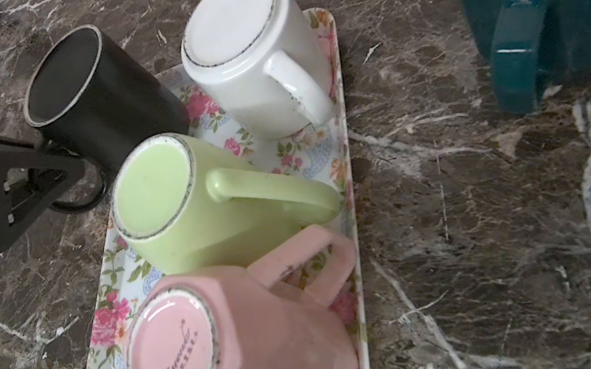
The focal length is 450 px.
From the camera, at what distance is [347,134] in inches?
12.40

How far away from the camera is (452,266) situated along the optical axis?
0.851 ft

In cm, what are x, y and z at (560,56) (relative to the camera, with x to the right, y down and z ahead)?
(12.0, -5.6, 22.5)

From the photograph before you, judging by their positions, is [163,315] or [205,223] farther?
[205,223]

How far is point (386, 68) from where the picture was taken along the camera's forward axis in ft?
1.051

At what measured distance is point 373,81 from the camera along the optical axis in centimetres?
32.1

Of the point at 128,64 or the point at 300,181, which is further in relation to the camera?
the point at 128,64

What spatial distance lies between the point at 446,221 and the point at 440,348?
0.064 meters

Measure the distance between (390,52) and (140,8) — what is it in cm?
31.4

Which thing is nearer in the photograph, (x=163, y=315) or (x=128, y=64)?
(x=163, y=315)

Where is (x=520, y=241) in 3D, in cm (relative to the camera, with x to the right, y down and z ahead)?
(11.2, 2.6, 25.0)

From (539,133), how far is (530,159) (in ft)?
0.048

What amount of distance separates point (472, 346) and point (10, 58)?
678 millimetres

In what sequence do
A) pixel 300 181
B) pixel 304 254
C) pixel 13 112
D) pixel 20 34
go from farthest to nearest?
pixel 20 34 → pixel 13 112 → pixel 300 181 → pixel 304 254

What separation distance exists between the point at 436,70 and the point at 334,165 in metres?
0.087

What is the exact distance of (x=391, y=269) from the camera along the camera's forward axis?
0.890ft

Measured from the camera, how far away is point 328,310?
0.254 metres

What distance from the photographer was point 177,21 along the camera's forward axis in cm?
44.8

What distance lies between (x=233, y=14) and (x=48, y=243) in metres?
0.293

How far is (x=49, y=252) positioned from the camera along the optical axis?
1.355 feet

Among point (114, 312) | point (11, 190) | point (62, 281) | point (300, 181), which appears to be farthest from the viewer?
point (62, 281)

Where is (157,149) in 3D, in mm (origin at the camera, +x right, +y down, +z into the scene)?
(-76, -18, 236)

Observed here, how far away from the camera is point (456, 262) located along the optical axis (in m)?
0.259
